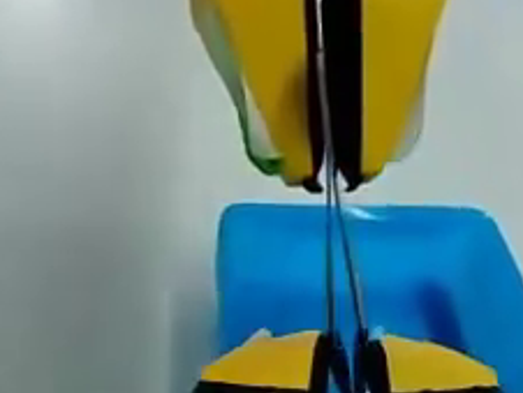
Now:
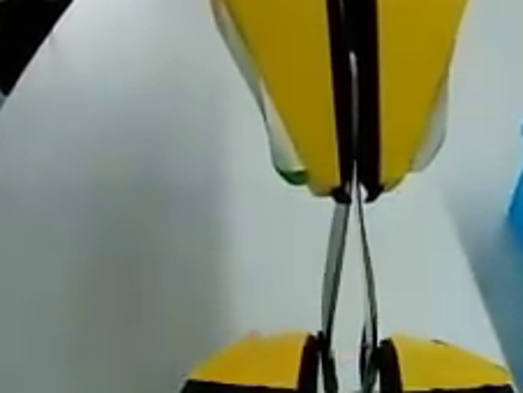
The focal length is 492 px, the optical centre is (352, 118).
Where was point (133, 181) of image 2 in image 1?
out of view
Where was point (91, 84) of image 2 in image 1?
out of view
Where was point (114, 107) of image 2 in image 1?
out of view
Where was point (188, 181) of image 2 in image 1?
out of view
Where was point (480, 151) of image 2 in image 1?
hidden
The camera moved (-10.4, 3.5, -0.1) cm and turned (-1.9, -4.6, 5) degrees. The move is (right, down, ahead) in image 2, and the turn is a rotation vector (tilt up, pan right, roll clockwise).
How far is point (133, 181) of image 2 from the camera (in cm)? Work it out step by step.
In image 1: out of view, so can't triangulate
Depth by eye ≈ 21.8 cm
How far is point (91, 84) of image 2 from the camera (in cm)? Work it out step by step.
In image 1: out of view, so can't triangulate
Depth by eye ≈ 28.3 cm
